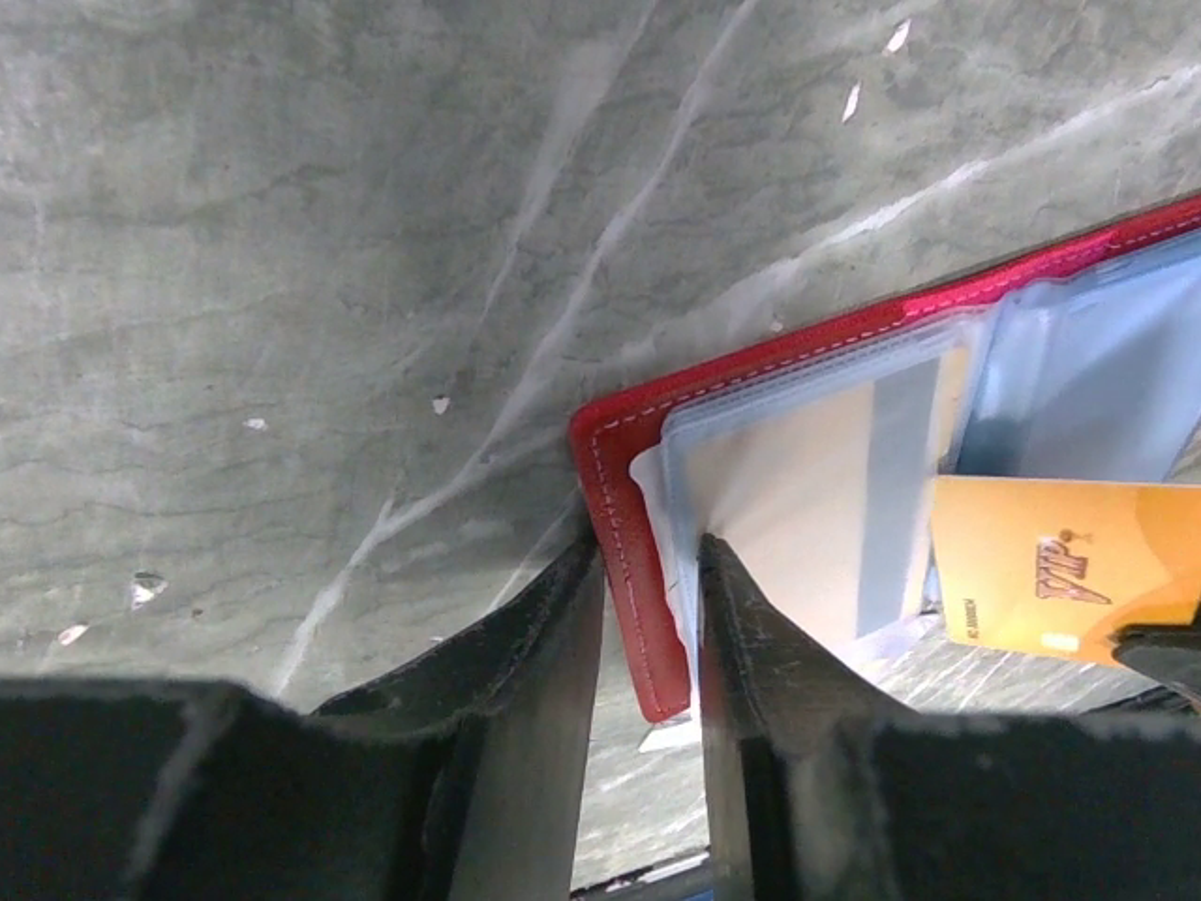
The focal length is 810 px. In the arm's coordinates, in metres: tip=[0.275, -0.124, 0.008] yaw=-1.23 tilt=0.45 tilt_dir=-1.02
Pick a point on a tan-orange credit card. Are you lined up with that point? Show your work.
Tan-orange credit card: pixel (1072, 558)
Spot straight below the gripper: (647, 550)
Offset right in the picture ≈ 0.088 m
Offset up in the picture ≈ -0.021 m
Picture right, in the arm's axes = (cos(yaw), sin(yaw)) = (cos(-1.23), sin(-1.23)) = (0.334, -0.942)
Picture up, in the arm's axes = (-sin(yaw), cos(yaw)) = (0.942, 0.334)
Move = offset right × picture right + offset up × picture up = 0.088 × (0.334, -0.942) + (-0.021) × (0.942, 0.334) = (0.010, -0.090) m
New position = tip + move = (0.275, -0.124) + (0.010, -0.090) = (0.285, -0.214) m
Distance to move = √(0.010² + (-0.090)²) = 0.091 m
Lined up (within 0.02 m)? 0.091 ≥ 0.02, so no
